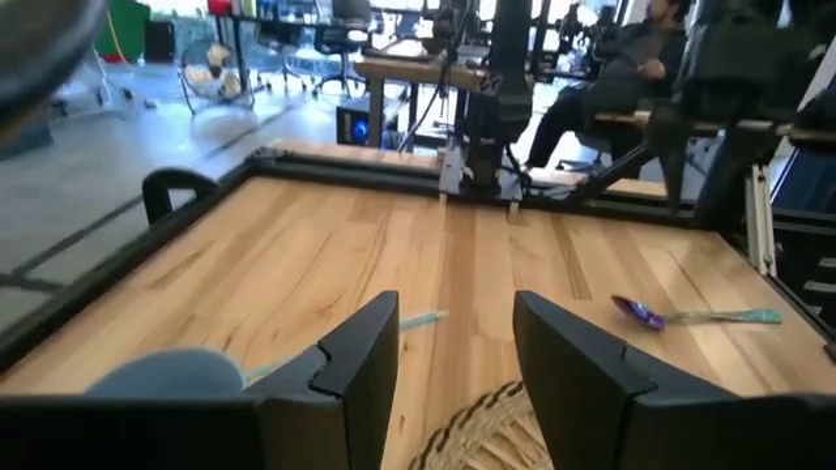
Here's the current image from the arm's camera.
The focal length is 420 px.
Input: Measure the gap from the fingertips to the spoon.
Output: 15.7 inches
